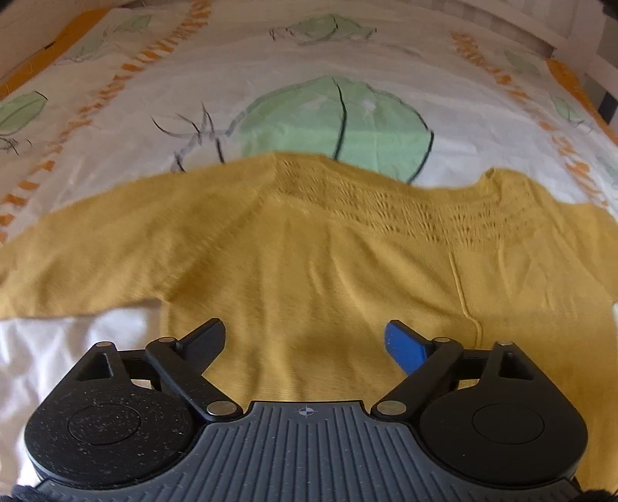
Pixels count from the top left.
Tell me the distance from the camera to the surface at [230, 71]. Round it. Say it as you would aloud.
thirty-seven centimetres
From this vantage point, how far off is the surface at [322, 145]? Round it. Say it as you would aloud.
twenty-seven centimetres
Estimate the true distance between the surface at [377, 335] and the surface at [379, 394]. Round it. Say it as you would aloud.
four centimetres
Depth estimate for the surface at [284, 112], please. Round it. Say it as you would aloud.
thirty centimetres
